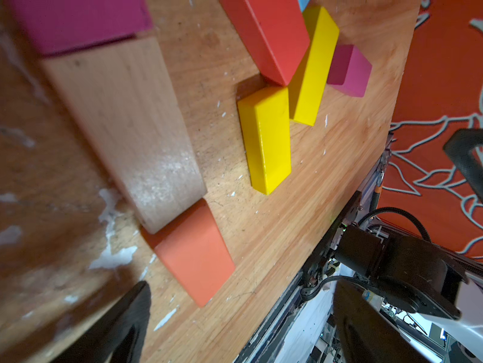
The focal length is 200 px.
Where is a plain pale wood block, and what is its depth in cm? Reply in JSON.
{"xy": [112, 83], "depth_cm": 5.8}
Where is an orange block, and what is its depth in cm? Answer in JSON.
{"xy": [189, 246], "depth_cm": 9.7}
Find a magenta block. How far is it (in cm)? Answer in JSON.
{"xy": [64, 25], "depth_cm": 4.8}
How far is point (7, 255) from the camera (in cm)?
6.2
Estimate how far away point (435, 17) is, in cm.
35.5
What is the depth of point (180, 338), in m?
0.14
